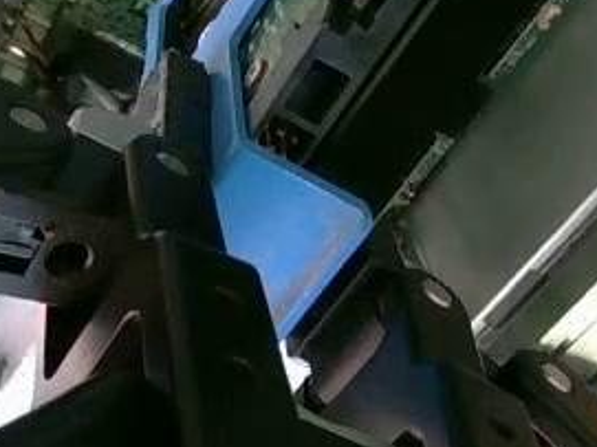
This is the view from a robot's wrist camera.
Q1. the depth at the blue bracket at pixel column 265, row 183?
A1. 5.0 inches

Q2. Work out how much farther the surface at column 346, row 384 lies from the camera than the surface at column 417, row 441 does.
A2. 0.8 inches

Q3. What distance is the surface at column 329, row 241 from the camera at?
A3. 5.1 inches

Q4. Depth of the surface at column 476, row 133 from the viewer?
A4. 19.4 inches

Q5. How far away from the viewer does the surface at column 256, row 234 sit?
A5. 5.0 inches

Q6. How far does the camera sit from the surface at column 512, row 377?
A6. 4.8 inches

